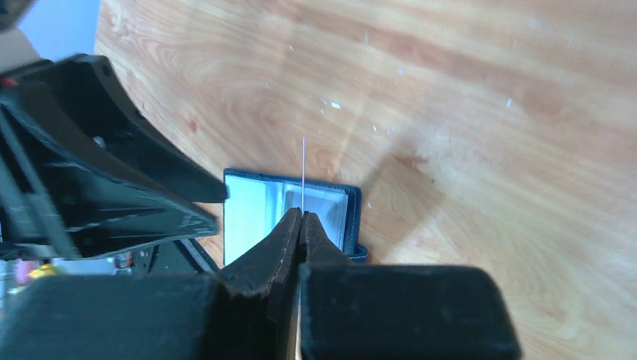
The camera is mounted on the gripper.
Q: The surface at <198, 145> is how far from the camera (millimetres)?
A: 362
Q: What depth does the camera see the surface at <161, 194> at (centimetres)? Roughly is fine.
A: 18
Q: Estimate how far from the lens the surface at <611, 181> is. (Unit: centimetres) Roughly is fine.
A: 15
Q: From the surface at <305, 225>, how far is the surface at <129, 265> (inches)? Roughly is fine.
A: 18
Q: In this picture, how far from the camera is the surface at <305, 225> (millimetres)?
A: 124
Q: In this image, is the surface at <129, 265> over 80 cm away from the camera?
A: no
